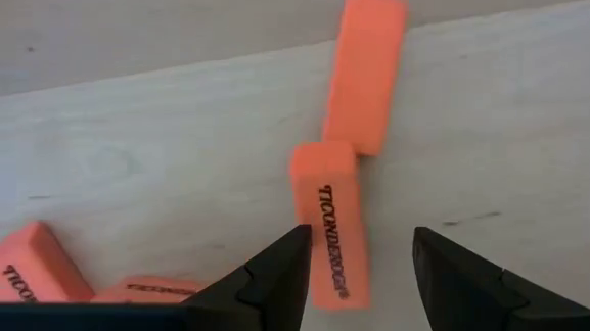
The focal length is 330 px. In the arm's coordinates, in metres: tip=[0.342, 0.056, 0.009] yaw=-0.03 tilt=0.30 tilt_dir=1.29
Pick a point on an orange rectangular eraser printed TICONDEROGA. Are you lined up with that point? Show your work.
Orange rectangular eraser printed TICONDEROGA: at (323, 161)
Where the gripper would land: (359, 238)
Offset right in the picture ≈ -0.012 m
Offset up in the picture ≈ 0.026 m
Picture right, in the arm's axes = (cos(yaw), sin(yaw)) = (cos(-0.03), sin(-0.03)) = (1.000, -0.030)
Picture up, in the arm's axes = (-sin(yaw), cos(yaw)) = (0.030, 1.000)
Move = offset right × picture right + offset up × picture up = -0.012 × (1.000, -0.030) + 0.026 × (0.030, 1.000) = (-0.011, 0.026) m
Goal = tip + move = (0.342, 0.056) + (-0.011, 0.026) = (0.331, 0.082) m
Length of the move = √((-0.011)² + 0.026²) = 0.028 m
Lined up (within 0.02 m)? 0.028 ≥ 0.02, so no
